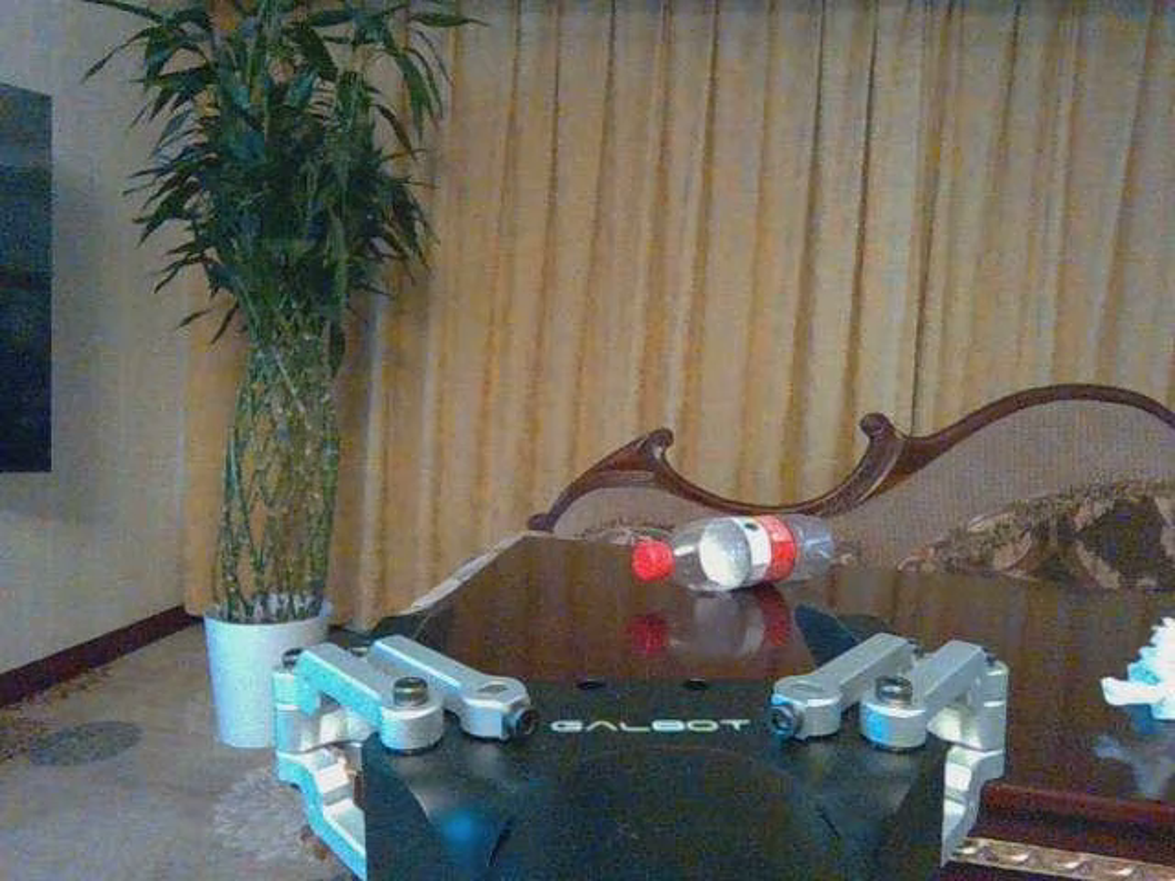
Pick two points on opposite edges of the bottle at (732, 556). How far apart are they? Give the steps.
True span ≈ 6.2 cm
Endpoints: (731, 516), (733, 587)
Span in pixels = √((733 - 731)² + (587 - 516)²) = 71 px
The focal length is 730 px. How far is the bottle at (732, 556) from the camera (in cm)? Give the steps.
Depth = focal length · true span / span in pixels = 730 · 6.2 / 71 = 63.7 cm
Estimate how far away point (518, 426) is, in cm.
255.5
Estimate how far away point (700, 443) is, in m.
2.456
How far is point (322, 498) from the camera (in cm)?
201.6
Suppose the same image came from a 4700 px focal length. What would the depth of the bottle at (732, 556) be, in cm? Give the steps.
Depth = focal length · true span / span in pixels = 4700 · 6.2 / 71 = 410.4 cm
